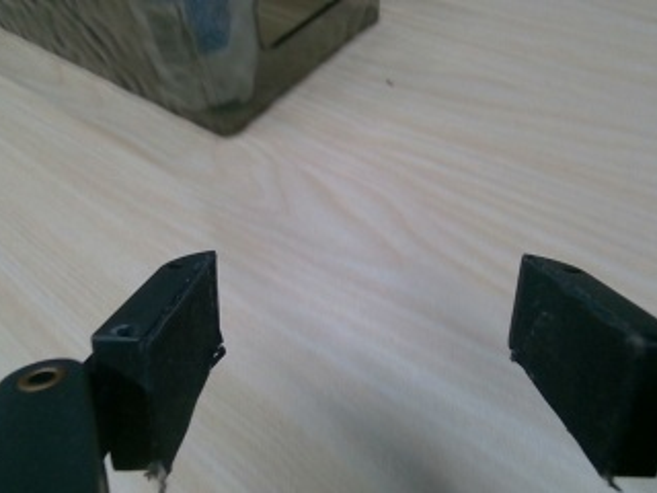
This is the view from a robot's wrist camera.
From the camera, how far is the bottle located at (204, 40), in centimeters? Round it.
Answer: 19 centimeters from the camera.
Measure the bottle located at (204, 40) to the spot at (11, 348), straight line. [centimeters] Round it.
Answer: Estimated: 15 centimeters.
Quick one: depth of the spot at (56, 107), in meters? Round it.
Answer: The camera is 0.26 meters from the spot at (56, 107).
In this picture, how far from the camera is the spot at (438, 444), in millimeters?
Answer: Roughly 142 millimeters from the viewpoint.
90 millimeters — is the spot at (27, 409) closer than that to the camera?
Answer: yes
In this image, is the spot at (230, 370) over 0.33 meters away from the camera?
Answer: no
